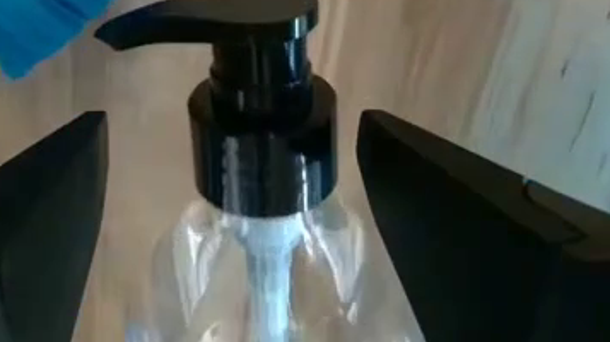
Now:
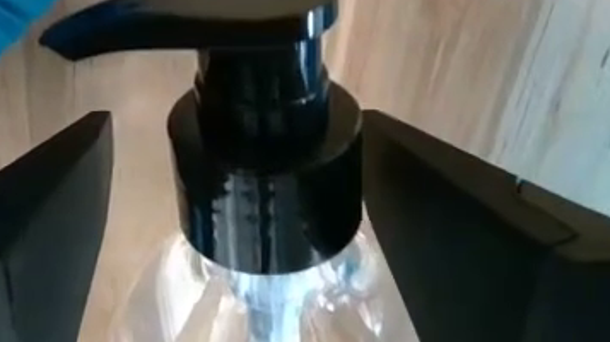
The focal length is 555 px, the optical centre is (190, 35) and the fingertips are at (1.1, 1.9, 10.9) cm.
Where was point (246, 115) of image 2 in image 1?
[248, 95]
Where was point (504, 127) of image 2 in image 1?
[477, 125]
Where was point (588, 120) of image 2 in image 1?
[551, 122]
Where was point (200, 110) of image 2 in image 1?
[213, 92]
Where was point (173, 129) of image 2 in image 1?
[192, 108]
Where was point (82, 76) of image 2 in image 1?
[117, 70]
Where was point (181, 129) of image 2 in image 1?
[199, 108]
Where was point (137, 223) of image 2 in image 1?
[158, 191]
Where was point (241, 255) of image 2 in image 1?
[243, 202]
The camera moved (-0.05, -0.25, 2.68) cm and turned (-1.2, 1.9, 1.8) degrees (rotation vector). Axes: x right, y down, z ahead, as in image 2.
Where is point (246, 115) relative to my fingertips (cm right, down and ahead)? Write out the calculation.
In image 1: (248, 95)
Lens distortion: small
With the camera's turn undone = (248, 95) rotated by (1.2, -1.9, -1.8) degrees = (231, 82)
Shift in y = 82 - 115 = -33 px
Pixels from centre = 82 - 35 = 47 px
Depth = (focal length × move down - pixels from centre × move ahead) / shift = (555 × (-0.25) - 47 × 2.68) / (-33) = (-138.75 - 125.96) / (-33) = -264.71 / (-33) = 8.0 cm
Right of the camera = (x - centre x) × depth / focal length = (246 - 190) × 8.0 / 555 = 0.8 cm
Down from the camera = (y - centre y) × depth / focal length = (115 - 35) × 8.0 / 555 = 1.2 cm
Offset = (right, down, depth) - fingertips = (0.8, 1.2, 8.0) - (1.1, 1.9, 10.9) = (-0.3, -0.7, -2.9) cm
Between the fingers? maybe
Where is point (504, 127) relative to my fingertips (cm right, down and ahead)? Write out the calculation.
In image 1: (477, 125)
Lens distortion: small
With the camera's turn undone = (477, 125) rotated by (1.2, -1.9, -1.8) degrees = (456, 103)
Shift in x = 456 - 504 = -48 px
Pixels from centre = 456 - 190 = 266 px
Depth = (focal length × move right - pixels from centre × move ahead) / shift = (555 × (-0.05) - 266 × 2.68) / (-48) = (-27.75 - 712.88) / (-48) = -740.63 / (-48) = 15.4 cm
Right of the camera = (x - centre x) × depth / focal length = (504 - 190) × 15.4 / 555 = 8.7 cm
Down from the camera = (y - centre y) × depth / focal length = (127 - 35) × 15.4 / 555 = 2.6 cm
Offset = (right, down, depth) - fingertips = (8.7, 2.6, 15.4) - (1.1, 1.9, 10.9) = (7.6, 0.7, 4.5) cm
Between the fingers? no
